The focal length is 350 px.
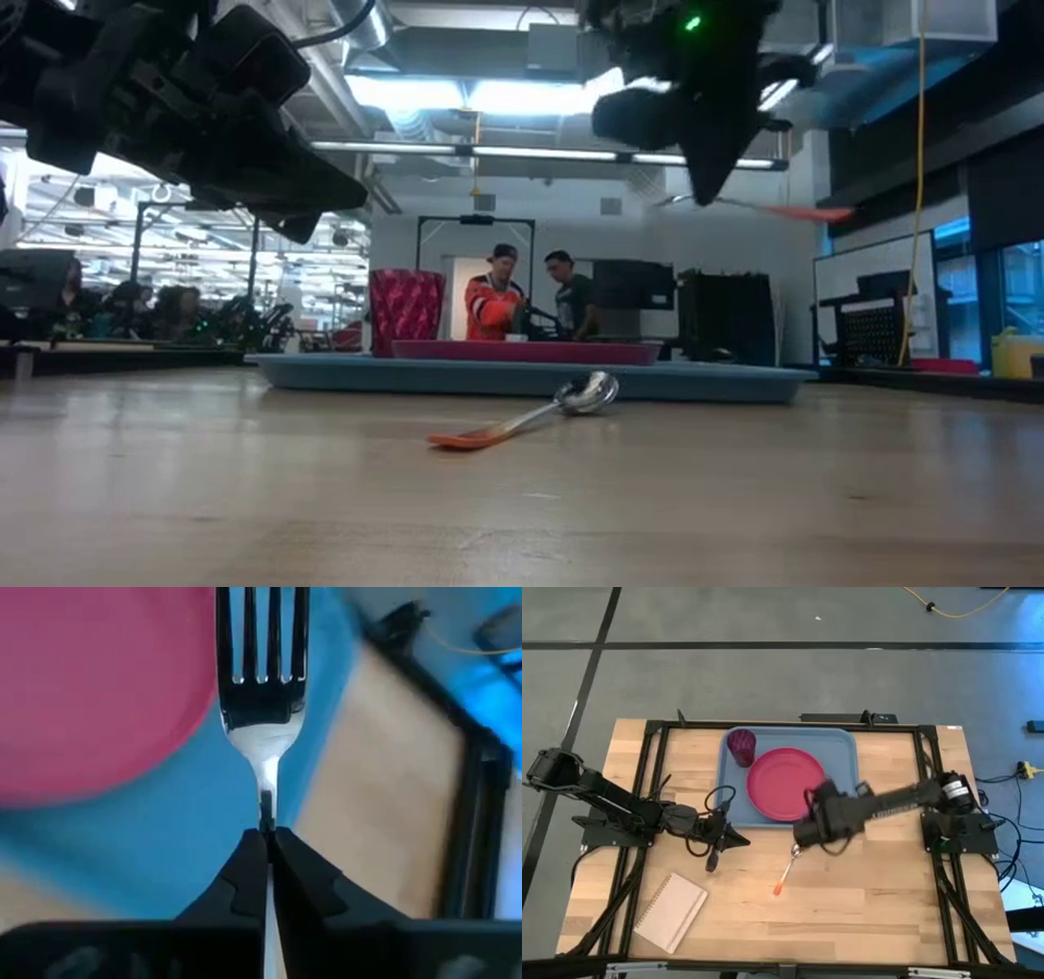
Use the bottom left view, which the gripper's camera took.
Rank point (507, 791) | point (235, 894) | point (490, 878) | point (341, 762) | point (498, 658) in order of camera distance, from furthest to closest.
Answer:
point (498, 658) > point (507, 791) > point (490, 878) > point (341, 762) > point (235, 894)

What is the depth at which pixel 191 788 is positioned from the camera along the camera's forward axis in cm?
25.1

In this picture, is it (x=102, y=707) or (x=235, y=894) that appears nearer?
(x=235, y=894)

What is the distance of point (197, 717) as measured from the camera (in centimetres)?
22.8

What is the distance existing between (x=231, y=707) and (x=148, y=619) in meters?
0.20

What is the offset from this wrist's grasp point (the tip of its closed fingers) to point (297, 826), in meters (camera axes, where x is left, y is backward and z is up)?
(-0.027, -0.186, -0.017)

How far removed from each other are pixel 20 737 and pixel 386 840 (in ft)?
1.00

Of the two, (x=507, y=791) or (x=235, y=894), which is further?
(x=507, y=791)

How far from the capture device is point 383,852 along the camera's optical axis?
33.2cm

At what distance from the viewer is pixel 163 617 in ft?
0.84

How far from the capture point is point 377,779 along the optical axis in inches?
13.87

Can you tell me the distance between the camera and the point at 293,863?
3.18 inches

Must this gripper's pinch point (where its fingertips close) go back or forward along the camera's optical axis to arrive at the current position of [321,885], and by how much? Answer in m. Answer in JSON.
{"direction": "back", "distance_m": 0.040}

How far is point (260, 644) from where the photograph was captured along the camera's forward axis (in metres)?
0.10

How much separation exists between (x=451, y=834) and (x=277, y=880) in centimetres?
35.8

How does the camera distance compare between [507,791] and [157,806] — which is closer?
[157,806]

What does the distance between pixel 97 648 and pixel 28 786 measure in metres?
0.11

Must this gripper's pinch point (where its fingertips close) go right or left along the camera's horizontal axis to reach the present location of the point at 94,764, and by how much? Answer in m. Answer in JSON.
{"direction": "left", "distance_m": 0.103}

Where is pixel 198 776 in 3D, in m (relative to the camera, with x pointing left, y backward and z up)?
(0.046, -0.257, 0.005)

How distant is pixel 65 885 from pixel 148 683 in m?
0.14

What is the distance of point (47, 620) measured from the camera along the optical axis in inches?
8.74

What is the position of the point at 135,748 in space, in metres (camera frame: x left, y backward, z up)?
(0.079, -0.216, 0.022)

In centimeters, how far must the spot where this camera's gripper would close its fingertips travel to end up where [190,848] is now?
14.4

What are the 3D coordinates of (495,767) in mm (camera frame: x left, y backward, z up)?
(-278, -434, 17)

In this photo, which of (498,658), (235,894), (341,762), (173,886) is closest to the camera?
(235,894)

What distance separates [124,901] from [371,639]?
357 millimetres

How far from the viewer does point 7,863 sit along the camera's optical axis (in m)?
0.19
